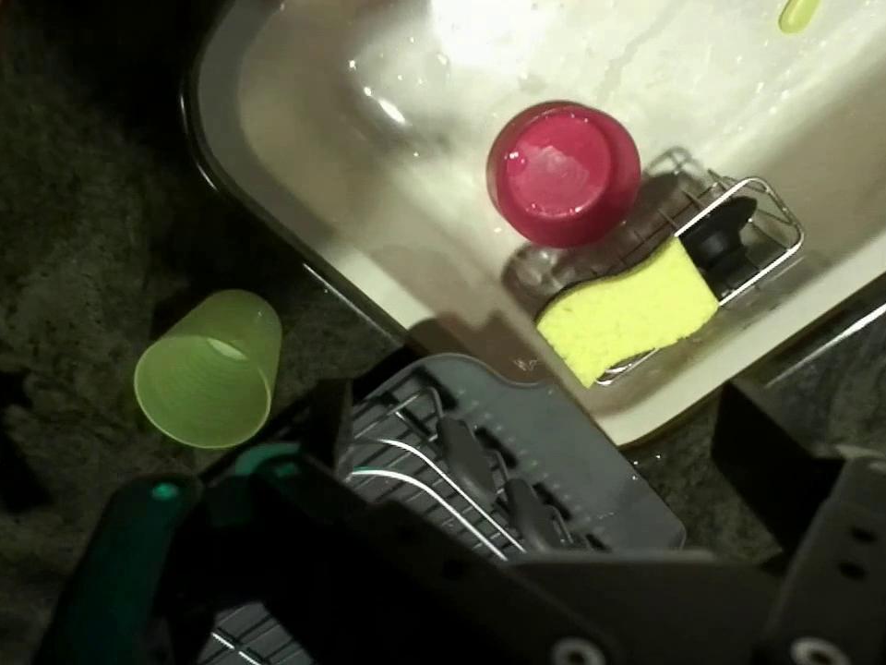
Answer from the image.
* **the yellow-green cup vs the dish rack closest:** The yellow-green cup.
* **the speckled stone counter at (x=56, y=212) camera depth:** 41.8 cm.
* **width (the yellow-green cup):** 9.6 cm.
